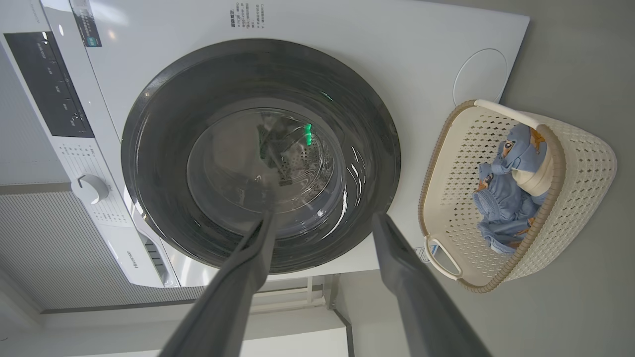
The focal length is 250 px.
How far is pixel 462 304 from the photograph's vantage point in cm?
58.4

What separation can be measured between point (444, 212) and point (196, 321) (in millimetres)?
543

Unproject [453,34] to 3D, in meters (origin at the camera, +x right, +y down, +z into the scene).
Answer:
(0.212, -0.223, 0.373)

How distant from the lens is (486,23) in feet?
1.22

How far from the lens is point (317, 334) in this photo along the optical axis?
5.075ft

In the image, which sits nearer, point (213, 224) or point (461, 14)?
point (461, 14)

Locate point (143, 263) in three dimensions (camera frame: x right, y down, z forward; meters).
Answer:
(-0.378, 0.185, 0.526)

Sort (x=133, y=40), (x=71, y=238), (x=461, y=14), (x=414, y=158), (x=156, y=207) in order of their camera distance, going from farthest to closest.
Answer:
(x=71, y=238), (x=414, y=158), (x=156, y=207), (x=461, y=14), (x=133, y=40)

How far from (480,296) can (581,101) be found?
417 mm

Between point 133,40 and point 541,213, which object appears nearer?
point 541,213

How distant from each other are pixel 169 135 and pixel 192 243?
0.726ft

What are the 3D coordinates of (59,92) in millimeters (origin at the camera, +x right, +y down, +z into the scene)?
(-376, -126, 340)

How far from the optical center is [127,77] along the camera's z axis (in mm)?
340

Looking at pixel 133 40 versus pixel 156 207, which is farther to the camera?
pixel 156 207

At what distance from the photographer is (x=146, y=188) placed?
0.40 meters

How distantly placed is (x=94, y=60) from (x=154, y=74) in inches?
3.14

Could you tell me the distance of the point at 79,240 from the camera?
4.972ft

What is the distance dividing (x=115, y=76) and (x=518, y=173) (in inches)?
22.62

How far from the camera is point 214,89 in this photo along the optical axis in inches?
13.29

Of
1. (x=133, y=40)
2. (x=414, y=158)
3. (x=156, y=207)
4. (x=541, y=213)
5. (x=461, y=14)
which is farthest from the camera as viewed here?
(x=414, y=158)

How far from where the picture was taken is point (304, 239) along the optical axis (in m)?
0.53

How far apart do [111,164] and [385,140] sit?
0.46 meters

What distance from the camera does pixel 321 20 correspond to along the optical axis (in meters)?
0.34
